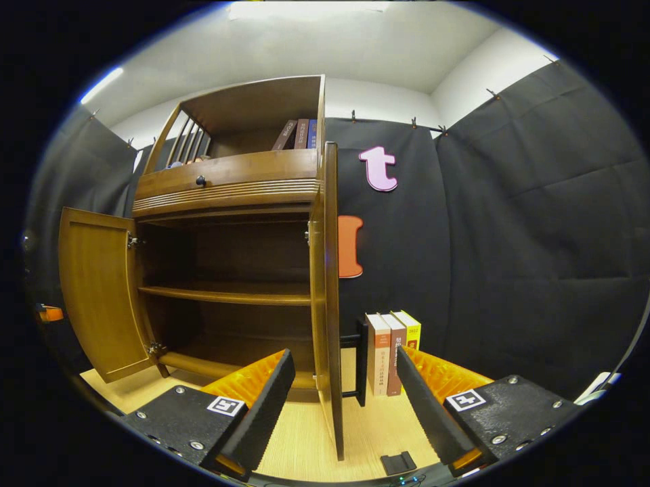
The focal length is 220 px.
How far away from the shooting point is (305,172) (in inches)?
18.87

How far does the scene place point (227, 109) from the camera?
0.713 meters

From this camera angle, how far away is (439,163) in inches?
44.55

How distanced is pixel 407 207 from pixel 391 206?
0.294ft

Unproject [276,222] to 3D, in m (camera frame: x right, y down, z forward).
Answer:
(-0.174, -0.087, 0.760)

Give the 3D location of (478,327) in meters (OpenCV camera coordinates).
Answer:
(0.725, 0.457, 0.766)

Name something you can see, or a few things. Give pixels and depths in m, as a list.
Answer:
- knobbed drawer (200, 180): 0.463 m

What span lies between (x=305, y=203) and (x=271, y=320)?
62.0 centimetres

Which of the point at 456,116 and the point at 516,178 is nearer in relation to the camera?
the point at 516,178

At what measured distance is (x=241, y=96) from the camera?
2.101ft

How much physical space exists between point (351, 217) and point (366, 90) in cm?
186.5

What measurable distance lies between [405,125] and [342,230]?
935mm

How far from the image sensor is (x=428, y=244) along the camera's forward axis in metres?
1.024

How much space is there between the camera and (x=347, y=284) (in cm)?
101.3

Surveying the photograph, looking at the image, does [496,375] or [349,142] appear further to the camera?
[349,142]

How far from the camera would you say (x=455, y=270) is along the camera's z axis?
99.2 centimetres

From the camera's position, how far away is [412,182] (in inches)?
42.30

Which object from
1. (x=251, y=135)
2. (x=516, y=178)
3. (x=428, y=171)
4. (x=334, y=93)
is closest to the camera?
(x=516, y=178)
